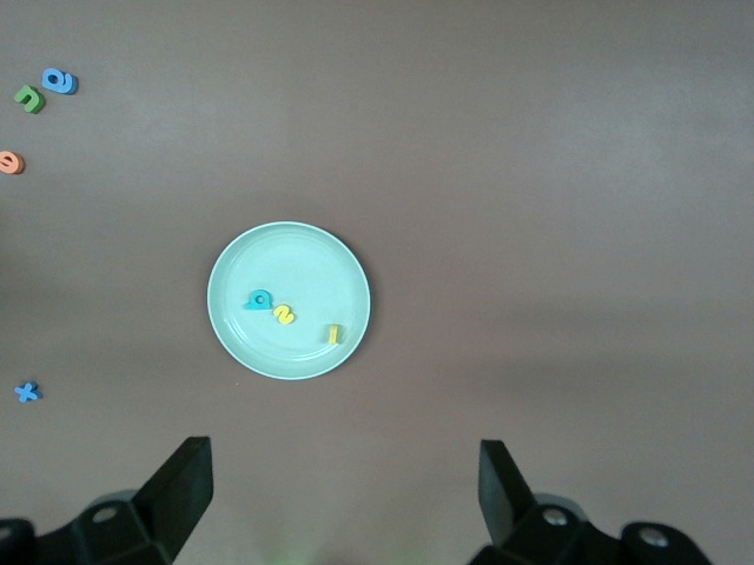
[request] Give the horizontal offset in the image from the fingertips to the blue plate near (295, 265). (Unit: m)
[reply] Estimate: 0.091 m left.
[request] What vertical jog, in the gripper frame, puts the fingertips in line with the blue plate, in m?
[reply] The blue plate is 0.036 m up.
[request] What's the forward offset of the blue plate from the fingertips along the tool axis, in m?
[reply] The blue plate is 0.410 m ahead.
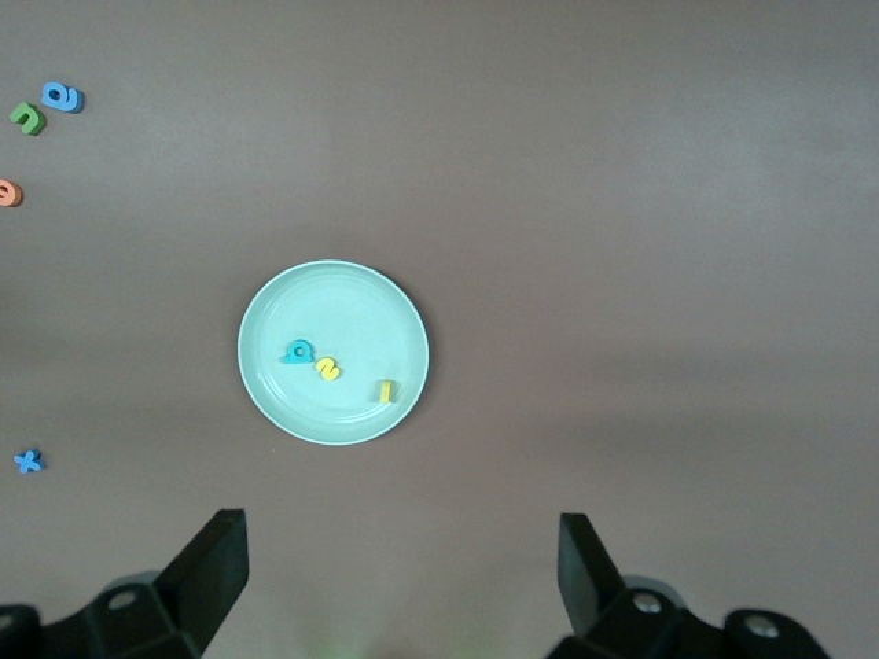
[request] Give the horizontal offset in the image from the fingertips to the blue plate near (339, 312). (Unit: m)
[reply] Estimate: 0.094 m left.
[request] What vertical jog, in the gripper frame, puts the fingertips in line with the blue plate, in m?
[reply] The blue plate is 0.033 m up.
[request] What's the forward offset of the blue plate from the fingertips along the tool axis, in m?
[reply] The blue plate is 0.407 m ahead.
